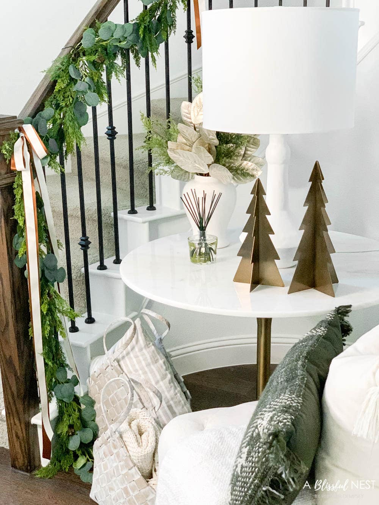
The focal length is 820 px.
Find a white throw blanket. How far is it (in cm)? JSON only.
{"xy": [141, 441], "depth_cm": 222.8}
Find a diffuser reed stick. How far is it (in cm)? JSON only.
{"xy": [201, 222], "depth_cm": 231.0}
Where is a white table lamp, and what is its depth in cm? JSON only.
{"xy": [280, 86], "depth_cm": 197.6}
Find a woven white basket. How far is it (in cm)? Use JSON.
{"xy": [139, 366], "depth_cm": 241.3}
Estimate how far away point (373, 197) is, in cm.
276.4
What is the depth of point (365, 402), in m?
1.521
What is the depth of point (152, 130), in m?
2.456
